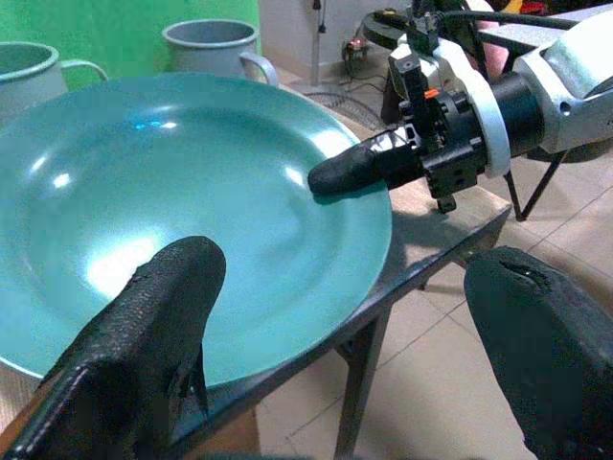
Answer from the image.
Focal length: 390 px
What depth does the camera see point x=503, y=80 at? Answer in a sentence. It's about 21.5 centimetres away.
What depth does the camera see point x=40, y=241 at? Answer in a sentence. It's about 19.7 centimetres away.
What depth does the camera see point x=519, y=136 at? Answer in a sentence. It's about 21.2 centimetres away.
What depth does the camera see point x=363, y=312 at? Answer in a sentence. It's about 20.7 centimetres away.
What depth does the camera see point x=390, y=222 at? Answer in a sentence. It's about 20.9 centimetres away.
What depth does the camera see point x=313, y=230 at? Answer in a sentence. It's about 23.1 centimetres away.
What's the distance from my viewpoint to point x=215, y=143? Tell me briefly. Roughly 27.3 centimetres.
